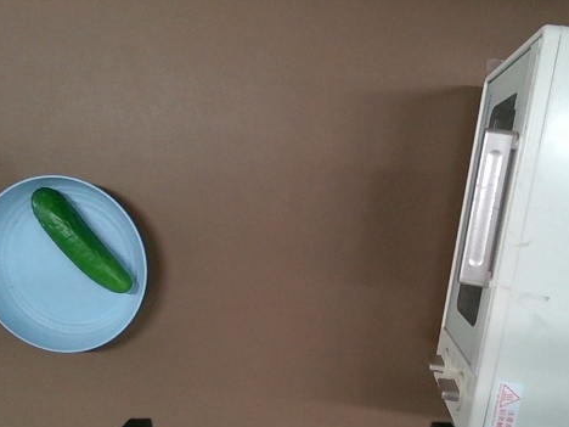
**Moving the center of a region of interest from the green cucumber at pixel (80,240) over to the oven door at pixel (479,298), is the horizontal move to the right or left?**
Right

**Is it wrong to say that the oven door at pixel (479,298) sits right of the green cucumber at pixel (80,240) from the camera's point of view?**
No

